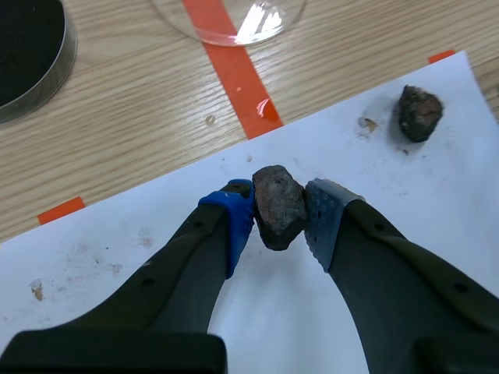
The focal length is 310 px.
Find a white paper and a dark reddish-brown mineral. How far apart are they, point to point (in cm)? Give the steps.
White paper: pixel (157, 234), depth ≈ 13.9 cm
Dark reddish-brown mineral: pixel (278, 205), depth ≈ 12.9 cm
Difference in the image plane ≈ 5.6 cm
Depth difference = 13.9 - 12.9 = 1.0 cm
Straight-line distance = √(difference in the image plane² + depth difference²) = √(5.6² + 1.0²) = 5.7 cm
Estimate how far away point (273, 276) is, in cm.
14.2
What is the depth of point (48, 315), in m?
0.128
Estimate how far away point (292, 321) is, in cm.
13.9
